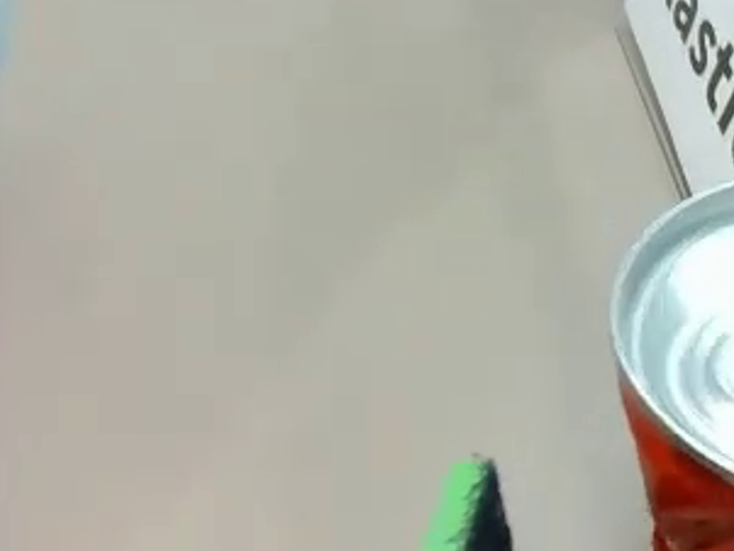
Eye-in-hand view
Input: Which is farther out, the point at <732, 276> or the point at <106, 252>?
A) the point at <732, 276>
B) the point at <106, 252>
Output: B
Input: distance from camera to the point at <669, 464>?
A) 5.1 cm
B) 10.5 cm
C) 21.6 cm
Output: B
Input: The point at <210, 274> and the point at <540, 130>: distance?
A) 11.9 cm
B) 17.0 cm
Output: A
Input: What distance separates the point at <586, 206> from the point at <669, 464>?
A) 16.6 cm
B) 57.1 cm
C) 30.8 cm
D) 9.0 cm
Output: A
Input: Camera distance of the point at <223, 359>?
A) 27.2 cm
B) 40.7 cm
Output: A
